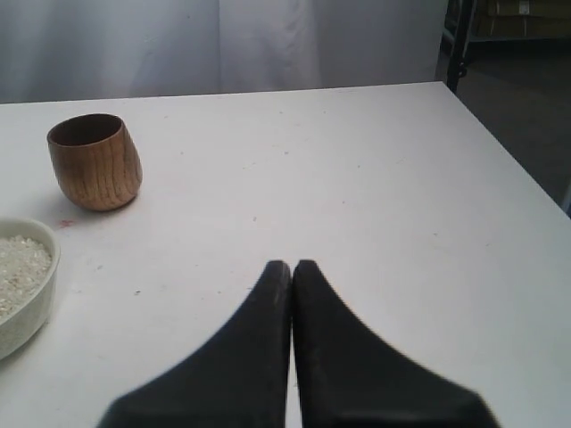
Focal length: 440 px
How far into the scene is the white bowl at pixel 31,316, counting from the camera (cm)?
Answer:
30.4 cm
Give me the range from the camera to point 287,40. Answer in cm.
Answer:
85.4 cm
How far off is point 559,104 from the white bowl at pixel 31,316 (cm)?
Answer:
263.0 cm
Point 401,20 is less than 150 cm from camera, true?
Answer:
Yes
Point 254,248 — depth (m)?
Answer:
0.405 m
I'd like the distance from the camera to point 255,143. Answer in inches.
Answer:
22.1 in
